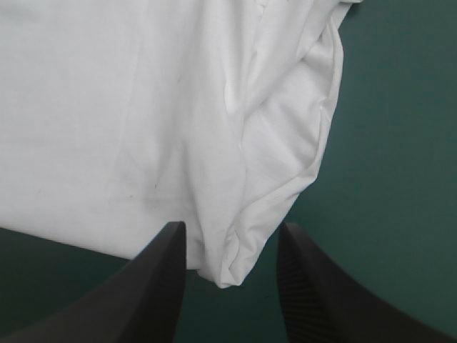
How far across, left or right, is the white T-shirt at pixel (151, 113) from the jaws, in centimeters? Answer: 6.1cm to the left
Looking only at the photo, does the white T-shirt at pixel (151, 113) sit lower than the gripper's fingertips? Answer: no
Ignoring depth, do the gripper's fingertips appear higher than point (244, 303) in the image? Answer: yes
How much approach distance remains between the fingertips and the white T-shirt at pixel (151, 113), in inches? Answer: 6.4in
